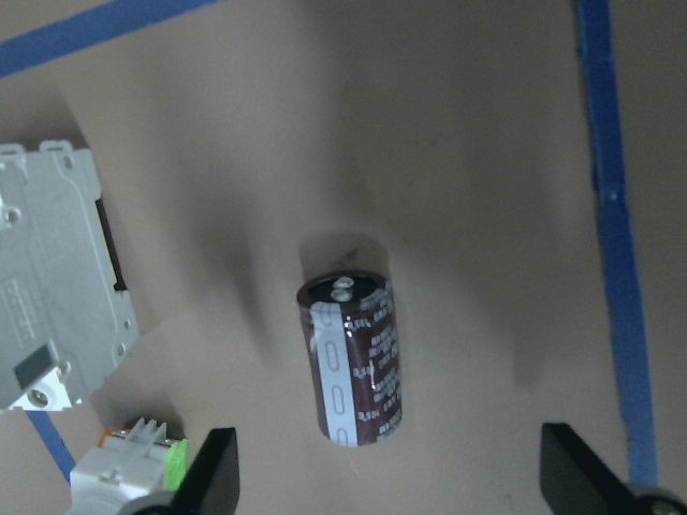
how much farther point (171, 440) is than point (404, 196): 44 millimetres
how much farther point (242, 323) is than point (468, 119): 36 millimetres
how much farther point (433, 480) is than point (561, 75): 58 millimetres
